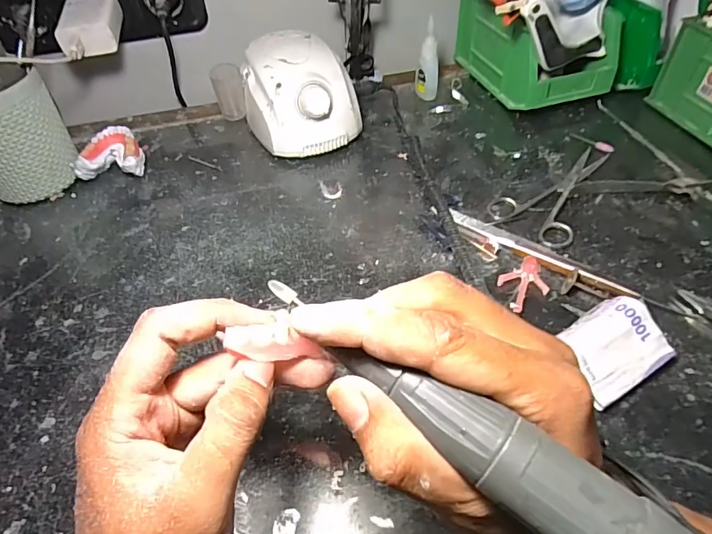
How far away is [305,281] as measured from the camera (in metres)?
0.370

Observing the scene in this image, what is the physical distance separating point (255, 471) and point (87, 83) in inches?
19.63

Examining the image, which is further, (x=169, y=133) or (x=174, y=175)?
(x=169, y=133)

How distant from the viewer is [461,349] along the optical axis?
15.0cm

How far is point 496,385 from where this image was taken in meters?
0.150

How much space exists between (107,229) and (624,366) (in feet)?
1.391

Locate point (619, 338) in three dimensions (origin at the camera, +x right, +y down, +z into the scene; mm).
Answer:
(164, 45, 301)

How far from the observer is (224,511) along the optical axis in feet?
0.535

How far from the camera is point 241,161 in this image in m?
0.480

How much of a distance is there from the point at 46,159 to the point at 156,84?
0.610 ft

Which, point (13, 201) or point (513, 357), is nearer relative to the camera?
point (513, 357)

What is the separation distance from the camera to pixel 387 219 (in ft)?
1.366

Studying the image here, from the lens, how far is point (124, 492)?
0.531 ft

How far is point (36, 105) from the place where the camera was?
40.4cm

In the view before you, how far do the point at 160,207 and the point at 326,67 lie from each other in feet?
0.694

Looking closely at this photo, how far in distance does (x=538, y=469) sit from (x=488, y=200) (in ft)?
1.048

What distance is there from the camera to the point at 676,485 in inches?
10.41

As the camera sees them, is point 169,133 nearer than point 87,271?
No

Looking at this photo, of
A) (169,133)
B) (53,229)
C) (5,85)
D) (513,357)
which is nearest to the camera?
(513,357)

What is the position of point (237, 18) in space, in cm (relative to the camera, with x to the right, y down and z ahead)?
(-14.1, -29.3, 54.3)

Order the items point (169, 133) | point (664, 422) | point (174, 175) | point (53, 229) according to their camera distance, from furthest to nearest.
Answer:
point (169, 133), point (174, 175), point (53, 229), point (664, 422)

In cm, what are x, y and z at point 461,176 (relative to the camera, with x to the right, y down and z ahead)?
(10.0, -8.7, 45.1)
